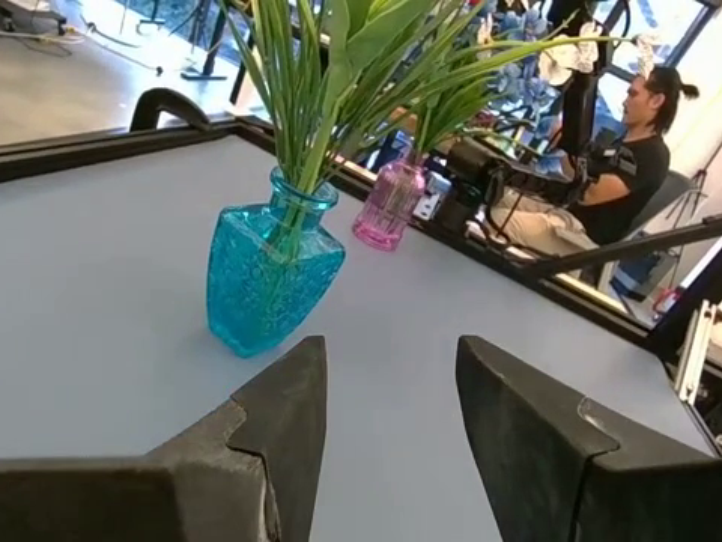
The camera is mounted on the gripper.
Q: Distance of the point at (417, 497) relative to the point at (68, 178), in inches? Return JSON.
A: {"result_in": 16.1}
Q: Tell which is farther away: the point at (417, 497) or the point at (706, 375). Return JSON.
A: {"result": "point at (706, 375)"}
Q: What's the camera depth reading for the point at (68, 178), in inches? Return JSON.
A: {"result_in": 17.5}
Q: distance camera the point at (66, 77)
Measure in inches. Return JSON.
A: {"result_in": 116.5}
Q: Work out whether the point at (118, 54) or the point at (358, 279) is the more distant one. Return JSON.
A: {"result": "point at (118, 54)"}
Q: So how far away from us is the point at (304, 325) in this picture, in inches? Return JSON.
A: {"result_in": 16.1}
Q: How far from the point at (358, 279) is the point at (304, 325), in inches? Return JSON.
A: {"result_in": 5.2}
